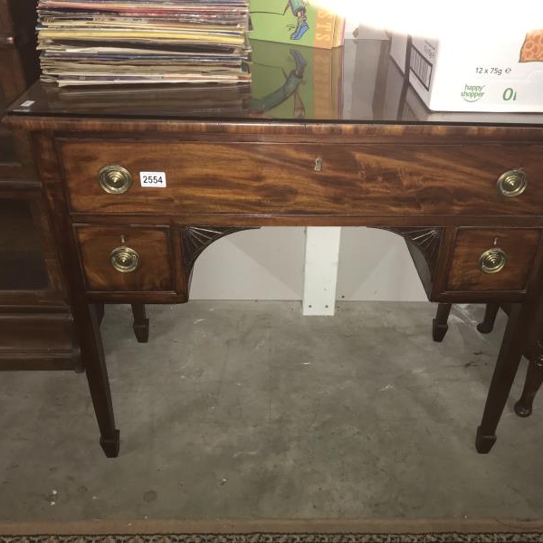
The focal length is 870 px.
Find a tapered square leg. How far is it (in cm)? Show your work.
Location: (503, 374)
Opposite edges: (481, 452), (523, 303)
Apparent span = √((523 - 481)² + (452 - 303)²) = 155 px
Actual span ≈ 31.0 cm
Distance = focal length · actual span / apparent span = 870 · 31.0 / 155 = 174.0 cm
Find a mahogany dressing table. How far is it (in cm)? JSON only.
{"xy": [299, 180], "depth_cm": 146.9}
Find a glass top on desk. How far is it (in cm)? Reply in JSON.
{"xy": [284, 94], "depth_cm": 149.8}
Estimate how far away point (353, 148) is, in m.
1.44
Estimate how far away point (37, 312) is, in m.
1.84
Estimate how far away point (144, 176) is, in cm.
145.0
